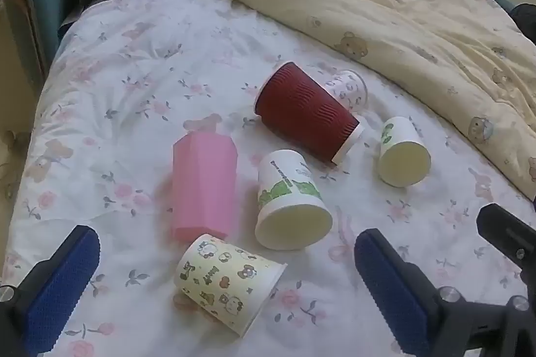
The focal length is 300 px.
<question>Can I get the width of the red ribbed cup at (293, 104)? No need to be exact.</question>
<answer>Approx. 8 centimetres.</answer>
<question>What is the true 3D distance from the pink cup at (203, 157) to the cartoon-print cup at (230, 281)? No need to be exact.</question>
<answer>Approx. 12 centimetres.</answer>
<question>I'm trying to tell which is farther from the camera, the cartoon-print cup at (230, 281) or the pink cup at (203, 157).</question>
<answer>The pink cup.</answer>
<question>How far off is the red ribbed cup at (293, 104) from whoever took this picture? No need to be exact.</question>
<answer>Approx. 35 centimetres.</answer>
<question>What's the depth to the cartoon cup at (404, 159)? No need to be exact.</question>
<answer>Approx. 32 centimetres.</answer>
